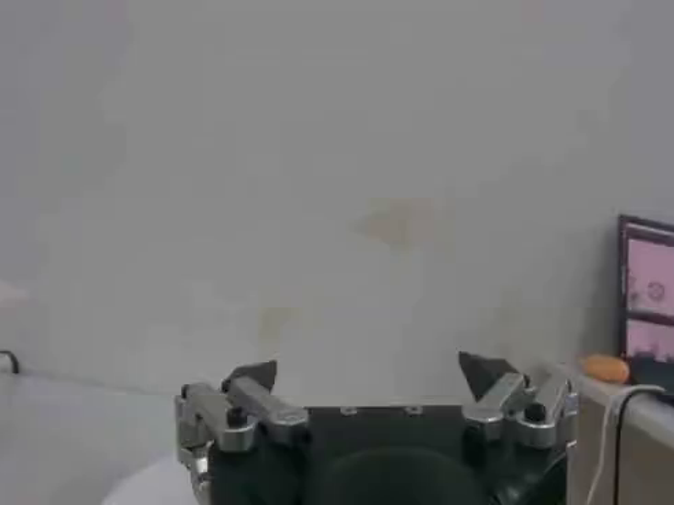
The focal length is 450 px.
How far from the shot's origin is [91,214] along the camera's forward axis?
67.1 centimetres

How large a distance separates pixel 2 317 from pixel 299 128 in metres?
0.523

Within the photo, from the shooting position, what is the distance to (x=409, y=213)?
2.247 ft

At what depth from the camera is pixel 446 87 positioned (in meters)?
0.676

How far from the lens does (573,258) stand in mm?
706

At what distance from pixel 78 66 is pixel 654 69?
0.881 metres

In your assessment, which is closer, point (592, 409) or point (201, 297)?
point (592, 409)

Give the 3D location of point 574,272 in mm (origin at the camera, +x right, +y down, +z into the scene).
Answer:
(383, 32, 708)

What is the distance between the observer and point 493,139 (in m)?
0.685

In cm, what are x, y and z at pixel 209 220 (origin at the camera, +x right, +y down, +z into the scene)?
(-18.9, -4.8, 67.2)

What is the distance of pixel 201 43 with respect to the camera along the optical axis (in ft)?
2.156

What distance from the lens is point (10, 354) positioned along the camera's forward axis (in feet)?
2.188

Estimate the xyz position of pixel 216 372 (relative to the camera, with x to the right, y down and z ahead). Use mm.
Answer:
(-184, 183, 684)

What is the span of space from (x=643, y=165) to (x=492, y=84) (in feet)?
0.936

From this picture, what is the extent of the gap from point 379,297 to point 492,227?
0.680ft

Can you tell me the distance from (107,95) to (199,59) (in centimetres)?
14.3

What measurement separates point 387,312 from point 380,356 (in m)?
0.070

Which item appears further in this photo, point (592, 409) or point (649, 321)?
point (649, 321)

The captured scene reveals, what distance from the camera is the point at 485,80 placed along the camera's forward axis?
26.70 inches

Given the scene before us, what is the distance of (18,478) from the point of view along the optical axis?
0.434 meters
